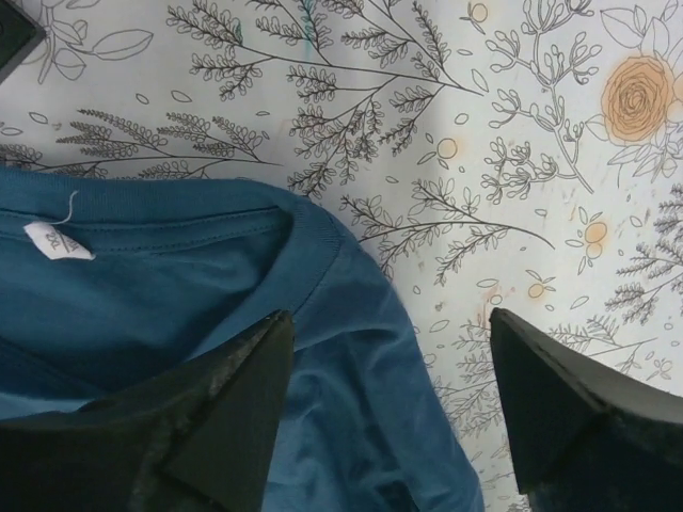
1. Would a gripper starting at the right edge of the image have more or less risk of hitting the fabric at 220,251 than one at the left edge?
Less
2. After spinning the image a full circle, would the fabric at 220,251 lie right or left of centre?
Left
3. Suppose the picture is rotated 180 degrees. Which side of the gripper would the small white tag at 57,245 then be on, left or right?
Right
